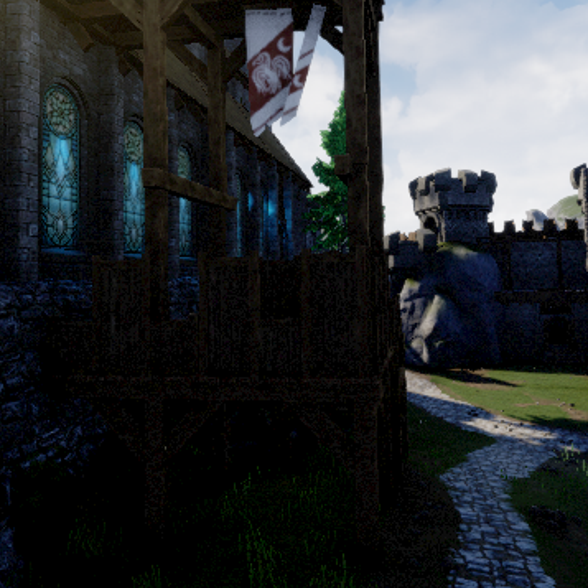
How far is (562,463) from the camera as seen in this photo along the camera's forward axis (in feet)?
67.7

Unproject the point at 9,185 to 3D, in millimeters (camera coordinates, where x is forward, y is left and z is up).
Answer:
(10465, 5491, 2174)

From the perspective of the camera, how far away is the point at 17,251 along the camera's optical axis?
10464 millimetres

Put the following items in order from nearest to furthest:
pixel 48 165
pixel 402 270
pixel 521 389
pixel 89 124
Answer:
pixel 48 165, pixel 89 124, pixel 521 389, pixel 402 270

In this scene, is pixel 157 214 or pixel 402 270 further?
pixel 402 270

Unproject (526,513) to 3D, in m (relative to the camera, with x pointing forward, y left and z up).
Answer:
(12.83, -5.58, -5.15)

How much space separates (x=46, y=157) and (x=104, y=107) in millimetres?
2379

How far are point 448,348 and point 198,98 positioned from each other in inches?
1252

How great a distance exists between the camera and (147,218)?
9.90 metres

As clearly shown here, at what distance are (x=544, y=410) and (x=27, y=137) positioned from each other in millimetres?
28834

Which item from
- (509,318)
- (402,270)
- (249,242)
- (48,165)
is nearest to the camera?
(48,165)

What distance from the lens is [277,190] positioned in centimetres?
2695

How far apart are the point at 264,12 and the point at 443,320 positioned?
36475 mm

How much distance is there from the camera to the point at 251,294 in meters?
9.33

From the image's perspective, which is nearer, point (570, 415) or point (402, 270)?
point (570, 415)

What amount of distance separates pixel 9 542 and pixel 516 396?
30.7 metres

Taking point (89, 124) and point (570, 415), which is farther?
point (570, 415)

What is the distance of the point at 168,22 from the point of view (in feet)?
31.7

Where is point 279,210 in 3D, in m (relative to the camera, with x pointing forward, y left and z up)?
(28.75, 0.77, 4.76)

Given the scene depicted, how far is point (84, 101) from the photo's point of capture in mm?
12639

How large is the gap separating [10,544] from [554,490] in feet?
47.6

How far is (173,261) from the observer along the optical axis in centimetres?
1628

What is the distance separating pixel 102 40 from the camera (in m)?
12.8
